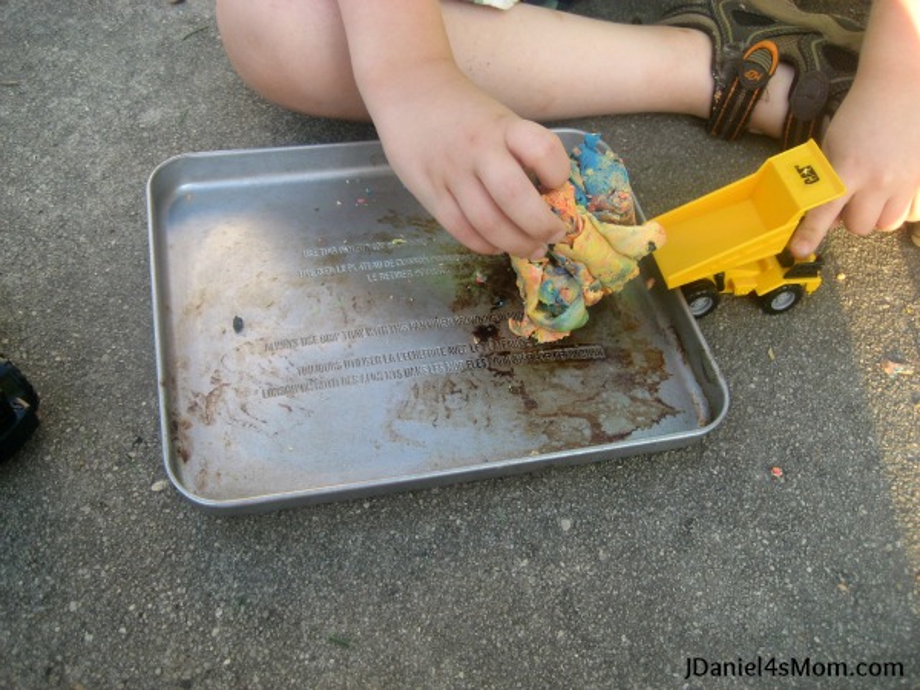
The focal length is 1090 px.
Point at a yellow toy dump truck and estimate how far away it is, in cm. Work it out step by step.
Pixel: (749, 235)
Opposite edges: (681, 289), (833, 169)
Size in the image = √((833 − 681)² + (289 − 169)²) = 194 px
Actual size ≈ 8.8 cm
Depth = focal length × actual size ÷ size in the image = 1090 × 8.8 ÷ 194 = 49.4 cm
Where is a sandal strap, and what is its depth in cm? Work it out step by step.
Pixel: (742, 91)
Opposite edges: (716, 135), (772, 42)
Size in the image = √((772 − 716)² + (135 − 42)²) = 109 px
Actual size ≈ 5.8 cm
Depth = focal length × actual size ÷ size in the image = 1090 × 5.8 ÷ 109 = 58.0 cm
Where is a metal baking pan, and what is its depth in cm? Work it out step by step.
Pixel: (382, 342)
Opposite edges: (152, 287), (722, 416)
Size in the image = √((722 − 152)² + (416 − 287)²) = 584 px
Actual size ≈ 26.7 cm
Depth = focal length × actual size ÷ size in the image = 1090 × 26.7 ÷ 584 = 49.8 cm
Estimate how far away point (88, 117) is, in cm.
59.3
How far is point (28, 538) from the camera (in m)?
0.46
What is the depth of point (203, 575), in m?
0.46
